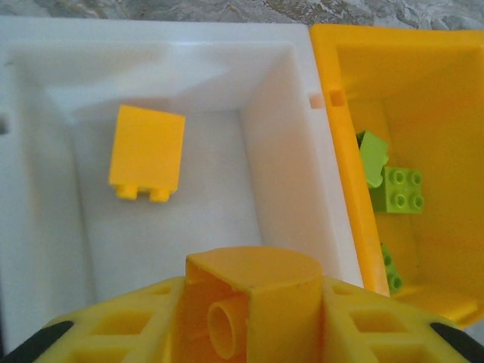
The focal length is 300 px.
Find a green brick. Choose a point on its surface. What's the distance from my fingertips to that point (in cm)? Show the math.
Where the fingertips would meet: at (249, 293), depth ≈ 9.3 cm
Green brick: at (398, 194), depth ≈ 19.9 cm
Ahead = object depth - fingertip depth = 19.9 - 9.3 = 10.6 cm
Right of the fingertips ≈ 10.2 cm
Down from the fingertips ≈ -2.6 cm
Straight-line distance = √(ahead² + right² + down²) = √(10.6² + 10.2² + (-2.6)²) = 14.9 cm
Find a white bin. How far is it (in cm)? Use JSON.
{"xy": [261, 184], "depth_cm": 17.9}
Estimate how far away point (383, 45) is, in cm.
14.1
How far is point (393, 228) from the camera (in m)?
0.22
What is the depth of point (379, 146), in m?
0.19
